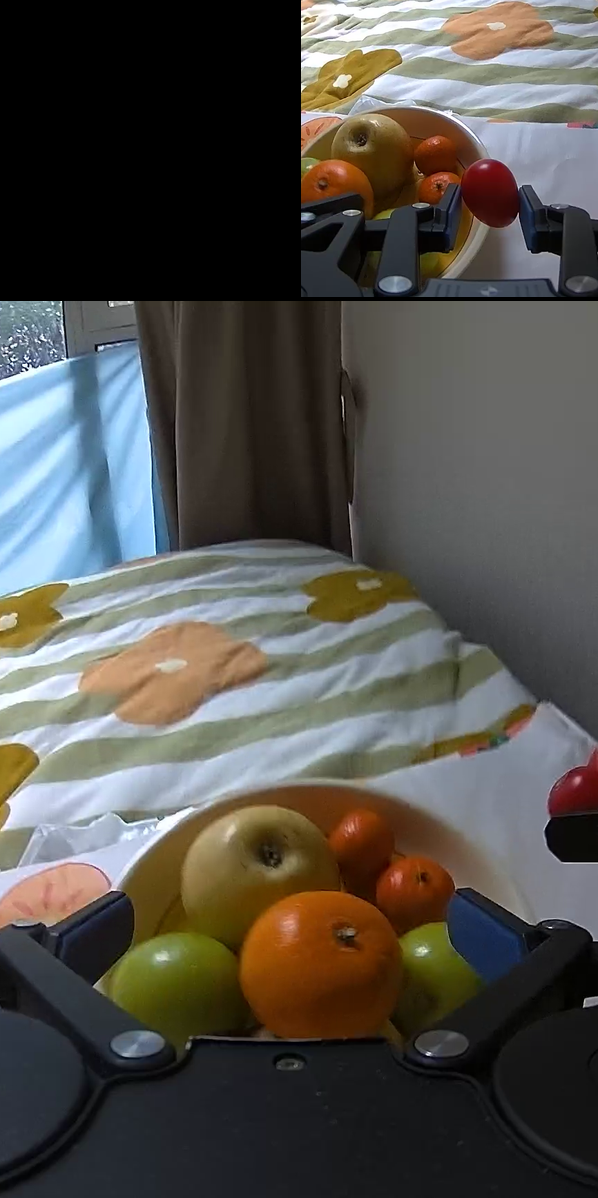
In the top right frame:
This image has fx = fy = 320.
Which lies at the greater depth: the yellow-green pear at (372, 149) or the flowered striped quilt at (483, 34)? The flowered striped quilt.
Is it the cream bowl at (470, 136) or the red round fruit at (491, 192) that's farther from the camera? The cream bowl.
Is the red round fruit at (491, 192) more than 5.2 cm wide, edge to edge? Write 1 for yes and 0 for no. 0
